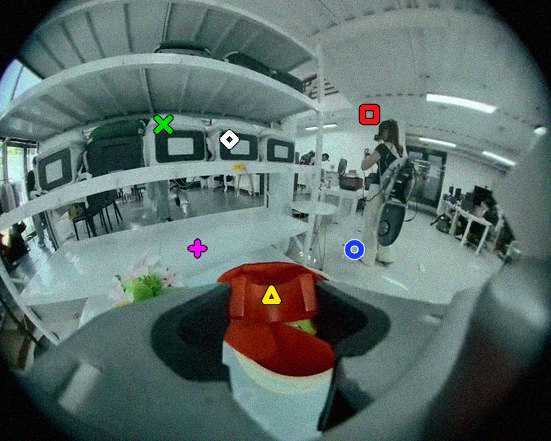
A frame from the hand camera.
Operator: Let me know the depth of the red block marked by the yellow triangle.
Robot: 3.7 inches
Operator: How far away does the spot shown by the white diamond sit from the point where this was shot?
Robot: 23.6 inches
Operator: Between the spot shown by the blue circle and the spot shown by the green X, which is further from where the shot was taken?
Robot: the spot shown by the blue circle
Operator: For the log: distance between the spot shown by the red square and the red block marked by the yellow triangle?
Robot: 178.0 inches
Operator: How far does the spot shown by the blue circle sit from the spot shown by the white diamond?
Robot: 78.4 inches
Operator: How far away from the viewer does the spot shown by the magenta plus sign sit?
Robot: 24.0 inches
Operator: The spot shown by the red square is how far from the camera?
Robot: 100.3 inches
